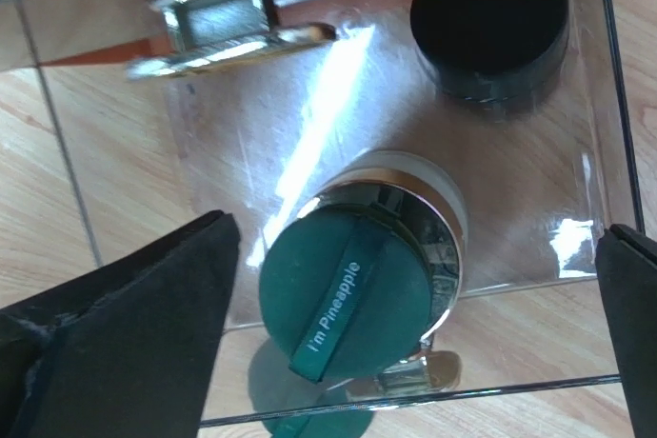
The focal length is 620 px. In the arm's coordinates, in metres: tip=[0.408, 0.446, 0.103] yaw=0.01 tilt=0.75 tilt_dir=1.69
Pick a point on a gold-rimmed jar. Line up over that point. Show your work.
Gold-rimmed jar: pixel (359, 290)
Where the gripper would land: (427, 212)
Gap right in the image ≈ -0.018 m
Gap up in the image ≈ -0.020 m
Image right, in the arm's axes = (cos(yaw), sin(yaw)) = (cos(0.01), sin(0.01)) = (1.000, 0.010)
Image up, in the arm's axes = (-sin(yaw), cos(yaw)) = (-0.010, 1.000)
Move = gap right × image right + gap up × image up = -0.018 × (1.000, 0.010) + (-0.020) × (-0.010, 1.000) = (-0.018, -0.020) m
Target = tip + move = (0.408, 0.446) + (-0.018, -0.020) = (0.390, 0.426) m
Length of the move = √((-0.018)² + (-0.020)²) = 0.027 m
Lined up to begin with (within 0.02 m)? 0.027 ≥ 0.02, so no
